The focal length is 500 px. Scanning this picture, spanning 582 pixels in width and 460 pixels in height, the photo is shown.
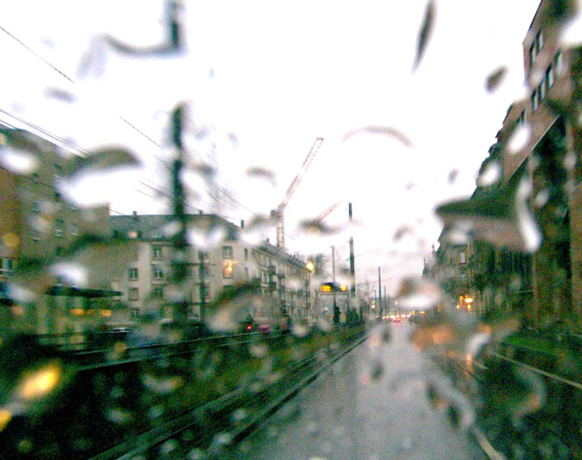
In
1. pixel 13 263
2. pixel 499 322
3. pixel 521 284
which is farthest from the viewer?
pixel 13 263

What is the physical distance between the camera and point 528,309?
128ft

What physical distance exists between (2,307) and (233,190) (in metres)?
14.1

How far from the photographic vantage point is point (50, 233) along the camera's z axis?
54303 millimetres

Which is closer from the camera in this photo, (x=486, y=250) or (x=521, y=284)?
(x=521, y=284)

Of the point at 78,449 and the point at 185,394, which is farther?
the point at 185,394

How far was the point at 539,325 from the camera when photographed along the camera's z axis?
1275 inches

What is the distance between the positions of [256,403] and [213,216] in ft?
12.6

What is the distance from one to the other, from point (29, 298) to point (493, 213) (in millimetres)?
39850

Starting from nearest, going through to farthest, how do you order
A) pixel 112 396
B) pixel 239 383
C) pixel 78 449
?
1. pixel 78 449
2. pixel 112 396
3. pixel 239 383

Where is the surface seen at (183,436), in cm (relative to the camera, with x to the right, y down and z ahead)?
(-117, 228, 561)

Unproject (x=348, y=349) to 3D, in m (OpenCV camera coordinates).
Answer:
(2.55, 5.07, 21.06)

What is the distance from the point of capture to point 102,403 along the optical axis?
4516 millimetres

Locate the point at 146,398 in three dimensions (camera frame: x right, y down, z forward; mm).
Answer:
(-1458, 1729, 5316)

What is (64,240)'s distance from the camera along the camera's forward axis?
186ft

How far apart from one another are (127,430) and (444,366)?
221ft

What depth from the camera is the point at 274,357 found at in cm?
1082

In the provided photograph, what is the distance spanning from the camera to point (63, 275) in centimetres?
5577

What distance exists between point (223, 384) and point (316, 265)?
48.5ft

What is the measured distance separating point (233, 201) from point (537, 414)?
6786 millimetres

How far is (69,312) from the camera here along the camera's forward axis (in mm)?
24706

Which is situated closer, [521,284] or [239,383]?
[239,383]

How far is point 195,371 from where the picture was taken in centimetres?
660
